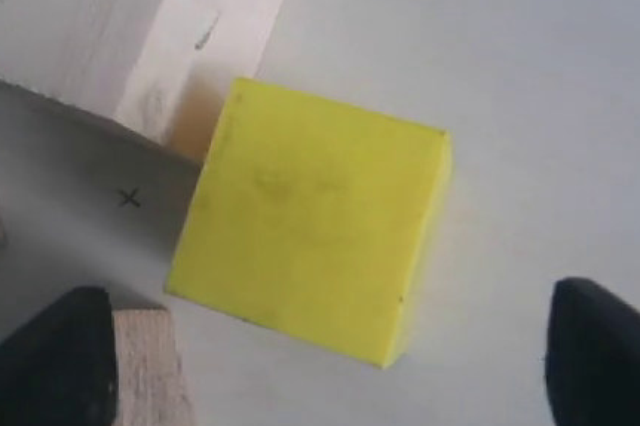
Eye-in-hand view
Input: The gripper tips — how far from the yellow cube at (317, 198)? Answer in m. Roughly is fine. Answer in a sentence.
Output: The yellow cube at (317, 198) sits 0.06 m from the gripper's fingertips.
